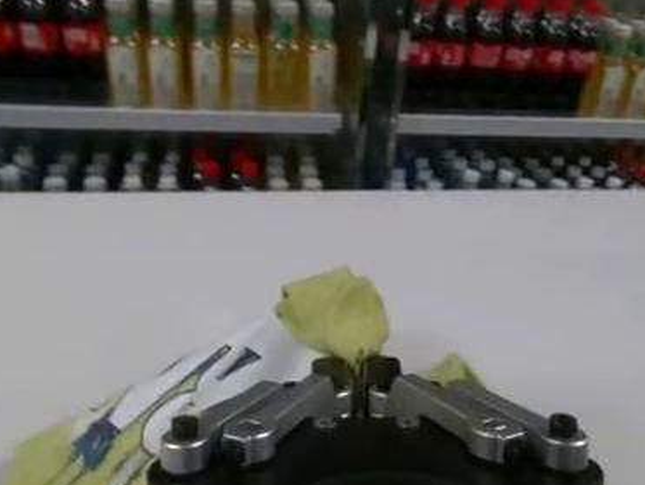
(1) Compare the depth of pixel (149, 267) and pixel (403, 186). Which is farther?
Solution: pixel (403, 186)
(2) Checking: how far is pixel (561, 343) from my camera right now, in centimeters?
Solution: 43.6
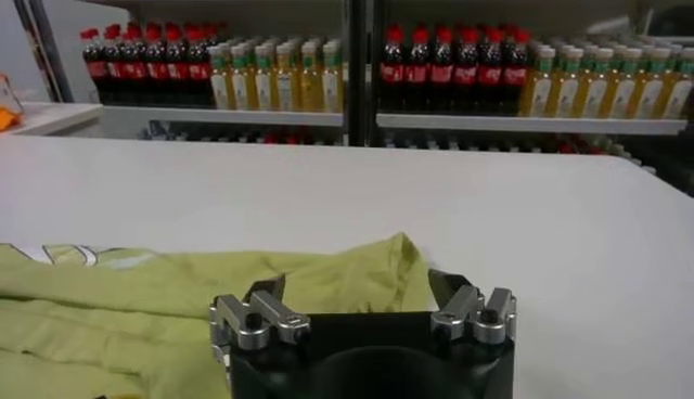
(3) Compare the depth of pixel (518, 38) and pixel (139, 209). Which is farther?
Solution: pixel (518, 38)
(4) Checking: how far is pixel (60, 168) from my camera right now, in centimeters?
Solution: 55.7
